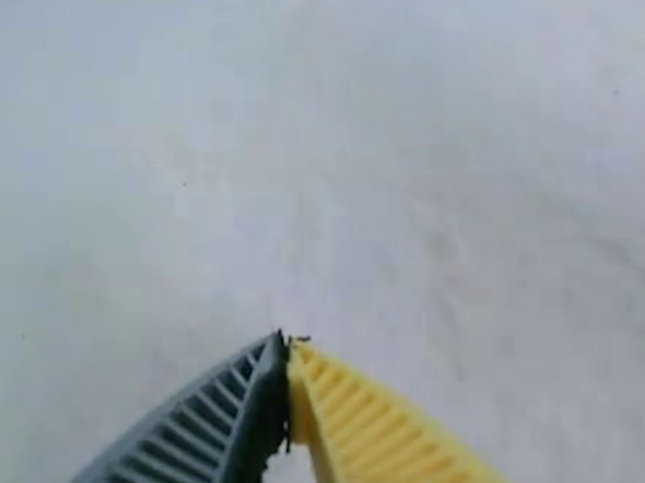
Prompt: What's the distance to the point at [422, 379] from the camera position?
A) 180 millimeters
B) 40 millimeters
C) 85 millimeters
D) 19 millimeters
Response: A) 180 millimeters

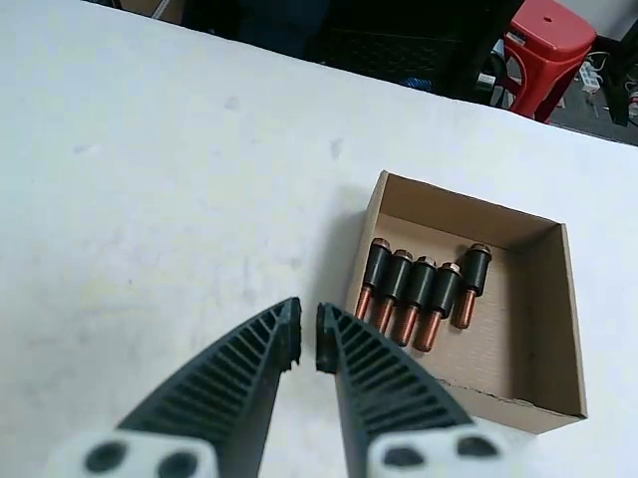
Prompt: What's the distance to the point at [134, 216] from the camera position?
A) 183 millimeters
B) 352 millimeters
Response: B) 352 millimeters

